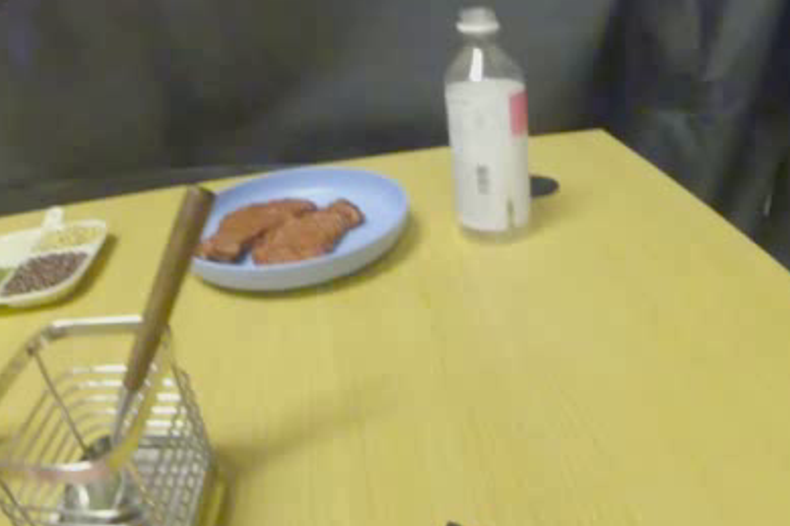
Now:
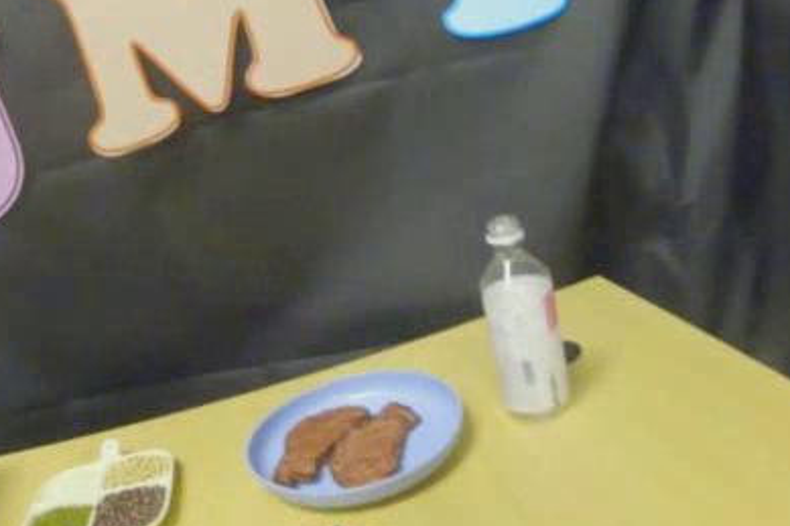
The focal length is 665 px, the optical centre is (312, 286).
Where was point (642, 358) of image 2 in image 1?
[621, 205]
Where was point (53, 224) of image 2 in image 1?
[51, 7]
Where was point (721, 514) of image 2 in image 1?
[651, 367]
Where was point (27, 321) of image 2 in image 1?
[9, 102]
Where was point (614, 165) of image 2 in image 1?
[638, 27]
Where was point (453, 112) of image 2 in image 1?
out of view
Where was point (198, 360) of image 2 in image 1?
[170, 155]
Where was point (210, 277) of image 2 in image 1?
[194, 71]
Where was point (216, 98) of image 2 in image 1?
out of view
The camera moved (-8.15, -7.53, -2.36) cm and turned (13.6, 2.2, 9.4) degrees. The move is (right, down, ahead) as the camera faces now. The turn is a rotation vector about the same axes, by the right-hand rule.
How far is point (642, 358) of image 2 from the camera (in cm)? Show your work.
Match in image 1: (621, 205)
Lens distortion: too large to triangulate
Estimated depth ~ 60.3 cm
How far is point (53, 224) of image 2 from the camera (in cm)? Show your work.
Match in image 1: (51, 7)
Lens distortion: too large to triangulate
Estimated depth ~ 83.0 cm
